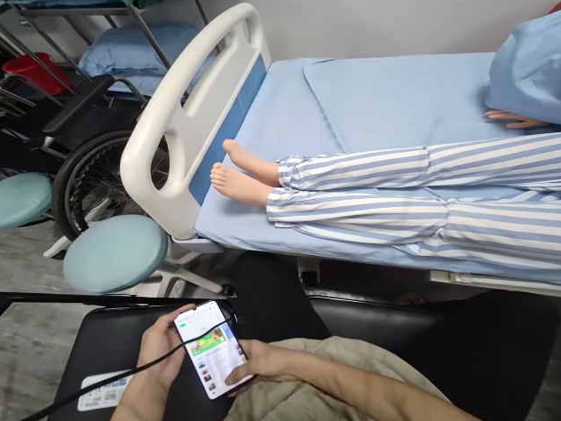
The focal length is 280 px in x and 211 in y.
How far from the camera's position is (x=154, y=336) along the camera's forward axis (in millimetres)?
401

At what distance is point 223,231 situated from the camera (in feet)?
2.047

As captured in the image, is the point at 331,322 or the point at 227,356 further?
the point at 331,322

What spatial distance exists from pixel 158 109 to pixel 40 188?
792mm

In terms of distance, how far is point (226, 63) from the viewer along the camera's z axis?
671 mm

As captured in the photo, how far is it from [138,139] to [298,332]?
772 millimetres

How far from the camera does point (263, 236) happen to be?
610 mm

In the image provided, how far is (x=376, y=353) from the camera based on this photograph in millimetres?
472

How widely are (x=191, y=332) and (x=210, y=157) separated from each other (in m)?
0.477

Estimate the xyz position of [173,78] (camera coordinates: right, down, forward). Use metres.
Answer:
(-0.200, -0.324, 0.502)

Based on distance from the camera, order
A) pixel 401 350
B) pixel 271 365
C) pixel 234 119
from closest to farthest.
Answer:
1. pixel 271 365
2. pixel 401 350
3. pixel 234 119

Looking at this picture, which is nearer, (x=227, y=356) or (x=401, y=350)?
(x=227, y=356)

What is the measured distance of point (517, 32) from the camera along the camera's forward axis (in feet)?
1.862

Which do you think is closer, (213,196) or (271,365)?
(271,365)

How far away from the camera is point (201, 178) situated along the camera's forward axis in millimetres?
651

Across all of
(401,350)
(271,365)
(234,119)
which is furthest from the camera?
(234,119)

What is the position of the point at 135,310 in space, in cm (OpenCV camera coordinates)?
(-37.2, 33.5, 71.9)

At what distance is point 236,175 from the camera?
21.57 inches

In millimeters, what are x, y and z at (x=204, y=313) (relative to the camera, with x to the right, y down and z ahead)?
(-129, 227, 472)

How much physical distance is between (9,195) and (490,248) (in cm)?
139.6

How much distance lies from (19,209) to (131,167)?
77.2cm

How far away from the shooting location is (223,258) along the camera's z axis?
1145 mm

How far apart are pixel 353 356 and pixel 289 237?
29.0cm
